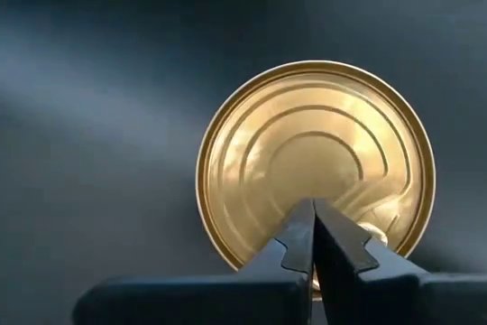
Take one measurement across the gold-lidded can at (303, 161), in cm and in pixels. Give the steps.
Actual size ~ 9.2 cm
Edge pixels: (197, 170), (432, 152)
Apparent size = sqrt((432 - 197)**2 + (170 - 152)**2) = 236 px
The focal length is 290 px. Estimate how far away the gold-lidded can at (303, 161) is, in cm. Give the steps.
Depth = focal length * actual size / apparent size = 290 * 9.2 / 236 = 11.3 cm
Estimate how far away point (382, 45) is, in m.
0.127
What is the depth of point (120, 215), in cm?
12.8
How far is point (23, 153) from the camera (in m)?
0.125
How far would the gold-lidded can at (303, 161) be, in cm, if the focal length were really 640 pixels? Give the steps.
Depth = focal length * actual size / apparent size = 640 * 9.2 / 236 = 24.9 cm
